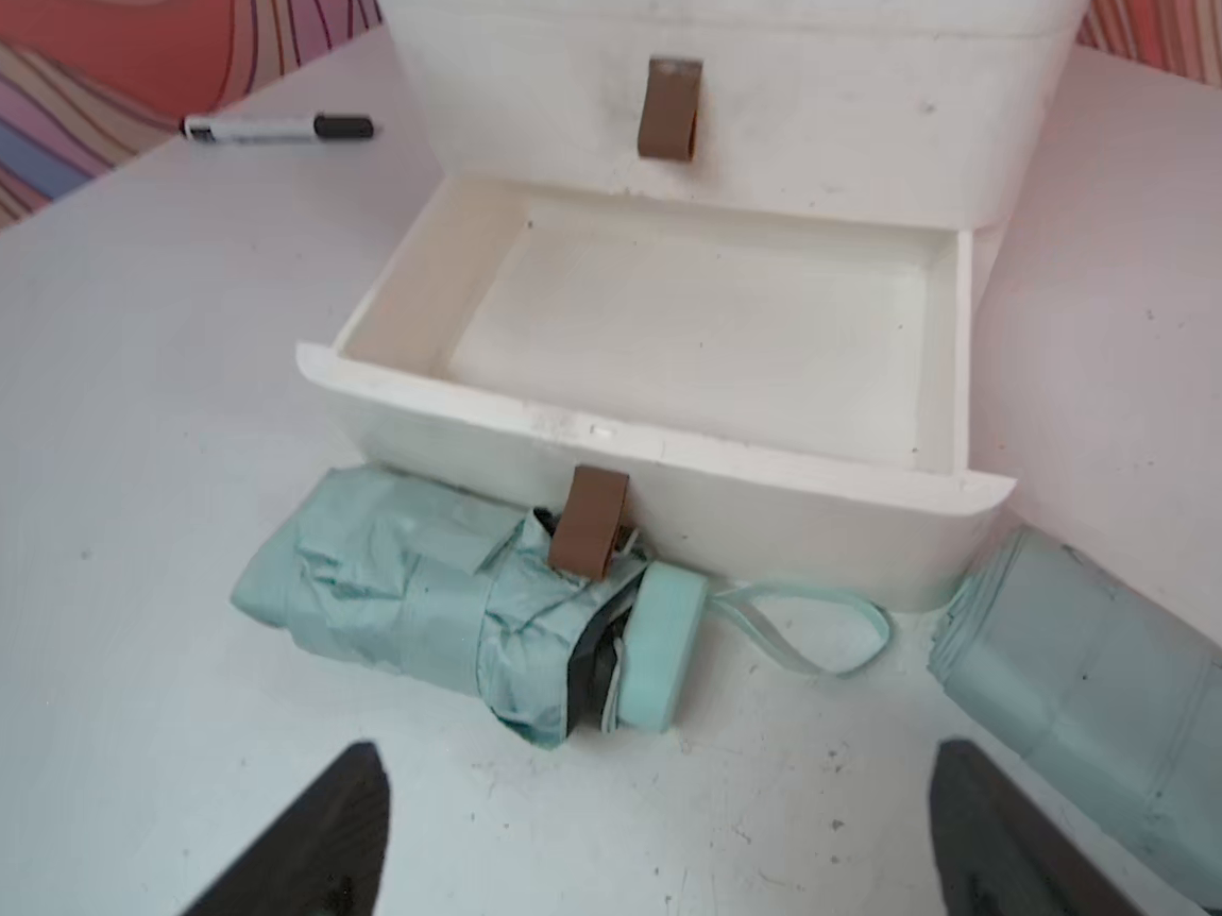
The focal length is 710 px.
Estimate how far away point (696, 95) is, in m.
0.284
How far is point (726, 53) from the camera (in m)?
0.278
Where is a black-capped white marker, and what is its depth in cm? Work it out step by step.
Position in the image: (321, 126)
Endpoints: (181, 130), (373, 127)
Size in the image = √((373 - 181)² + (130 - 127)²) = 192 px
Actual size ≈ 14.6 cm
Depth = focal length × actual size / size in the image = 710 × 14.6 / 192 = 54.0 cm
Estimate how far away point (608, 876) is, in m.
0.239
